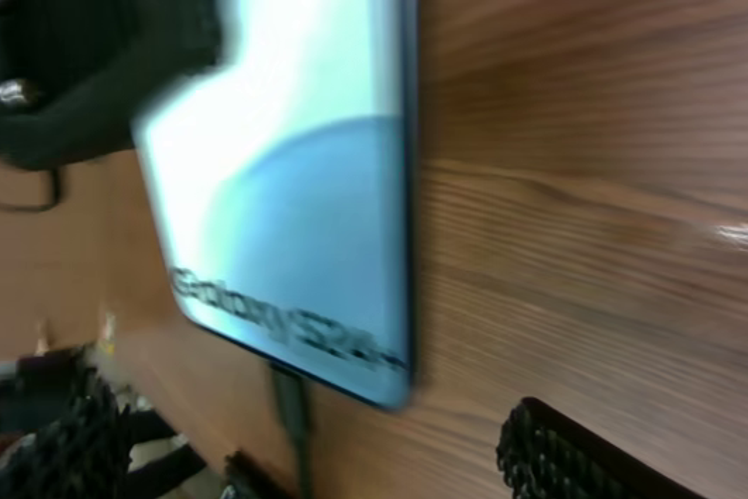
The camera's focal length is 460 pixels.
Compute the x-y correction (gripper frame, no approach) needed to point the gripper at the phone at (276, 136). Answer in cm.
0.9 left, 5.6 up

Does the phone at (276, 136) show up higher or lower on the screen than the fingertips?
higher

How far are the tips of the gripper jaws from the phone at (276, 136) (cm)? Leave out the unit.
5.8

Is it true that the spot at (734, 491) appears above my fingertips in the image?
no

